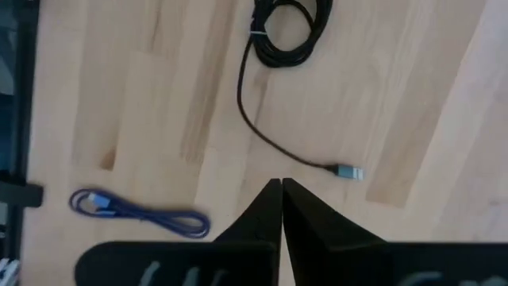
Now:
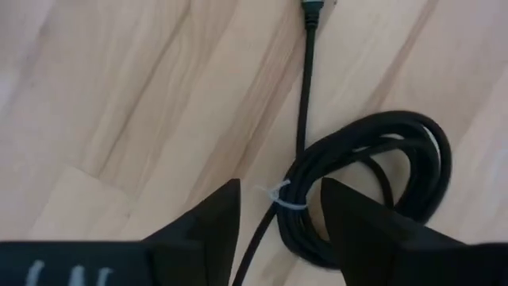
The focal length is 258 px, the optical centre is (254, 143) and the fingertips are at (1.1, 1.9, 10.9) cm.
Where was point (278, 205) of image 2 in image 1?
[252, 34]
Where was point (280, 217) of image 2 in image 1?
[255, 43]
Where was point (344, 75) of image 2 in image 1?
out of view
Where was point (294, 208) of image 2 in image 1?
[260, 33]
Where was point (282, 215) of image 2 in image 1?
[256, 42]
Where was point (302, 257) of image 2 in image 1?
[274, 67]
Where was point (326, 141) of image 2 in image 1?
out of view
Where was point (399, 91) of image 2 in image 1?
out of view
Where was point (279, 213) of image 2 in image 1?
[254, 41]
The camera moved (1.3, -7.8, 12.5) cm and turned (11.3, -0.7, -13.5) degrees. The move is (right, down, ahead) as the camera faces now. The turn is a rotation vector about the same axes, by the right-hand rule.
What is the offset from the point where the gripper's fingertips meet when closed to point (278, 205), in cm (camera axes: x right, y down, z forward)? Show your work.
Match in image 1: (252, 34)
Lens distortion: small
Without the rotation = (252, 34) rotated by (-11.3, 0.7, 13.5) degrees = (273, 92)
Disparity in y = 92 − 205 = -113 px
Pixels from centre = 92 − 143 = -51 px
Depth = (focal length × move down − pixels from centre × move ahead) ÷ disparity = (258 × (-7.8) − (-51) × 12.5) ÷ (-113) = (-2012.4 − (-637.5)) ÷ (-113) = -1374.9 ÷ (-113) = 12.2 cm
Right of the camera = (x − centre x) × depth ÷ focal length = (278 − 254) × 12.2 ÷ 258 = 1.1 cm
Down from the camera = (y − centre y) × depth ÷ focal length = (205 − 143) × 12.2 ÷ 258 = 2.9 cm
From the fingertips = (right, down, depth) − fingertips = (1.1, 2.9, 12.2) − (1.1, 1.9, 10.9) = (0.0, 1.0, 1.3) cm
If I closed now, would that point be between the fingertips? maybe
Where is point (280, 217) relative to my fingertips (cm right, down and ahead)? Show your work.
Match in image 1: (255, 43)
Lens distortion: small
Without the rotation = (255, 43) rotated by (-11.3, 0.7, 13.5) degrees = (274, 101)
Disparity in y = 101 − 217 = -116 px
Pixels from centre = 101 − 143 = -42 px
Depth = (focal length × move down − pixels from centre × move ahead) ÷ disparity = (258 × (-7.8) − (-42) × 12.5) ÷ (-116) = (-2012.4 − (-525)) ÷ (-116) = -1487.4 ÷ (-116) = 12.8 cm
Right of the camera = (x − centre x) × depth ÷ focal length = (280 − 254) × 12.8 ÷ 258 = 1.3 cm
Down from the camera = (y − centre y) × depth ÷ focal length = (217 − 143) × 12.8 ÷ 258 = 3.7 cm
From the fingertips = (right, down, depth) − fingertips = (1.3, 3.7, 12.8) − (1.1, 1.9, 10.9) = (0.2, 1.8, 1.9) cm
If I closed now, would that point be between the fingertips? no
